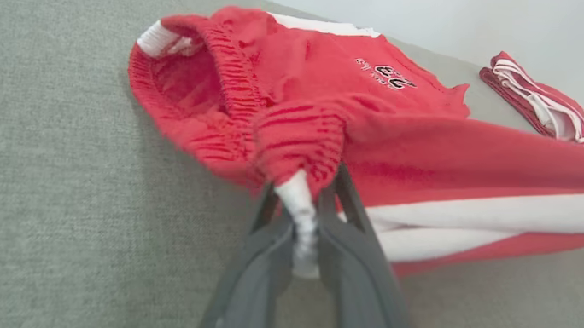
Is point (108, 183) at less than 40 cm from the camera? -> yes
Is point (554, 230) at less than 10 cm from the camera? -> no
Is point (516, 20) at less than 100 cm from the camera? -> yes
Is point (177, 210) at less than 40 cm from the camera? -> yes
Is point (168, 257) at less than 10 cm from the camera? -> no
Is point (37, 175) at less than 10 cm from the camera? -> no
